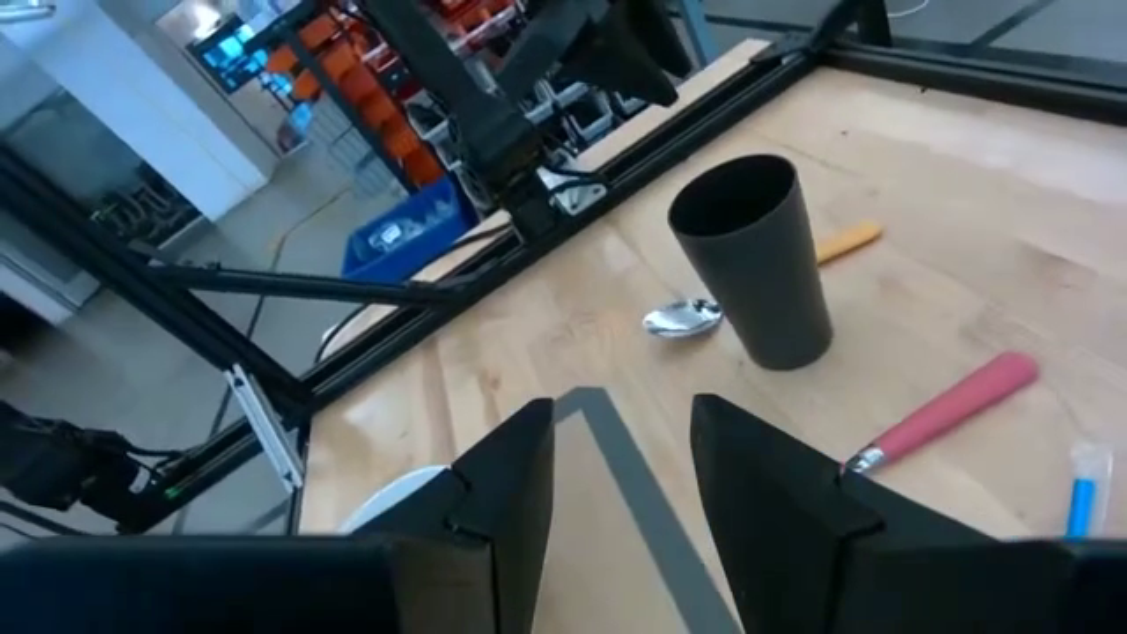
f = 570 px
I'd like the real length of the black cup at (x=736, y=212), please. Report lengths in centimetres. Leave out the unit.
14
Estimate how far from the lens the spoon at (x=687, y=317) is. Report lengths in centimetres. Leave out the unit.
46
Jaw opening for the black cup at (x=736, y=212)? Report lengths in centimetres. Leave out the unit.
7
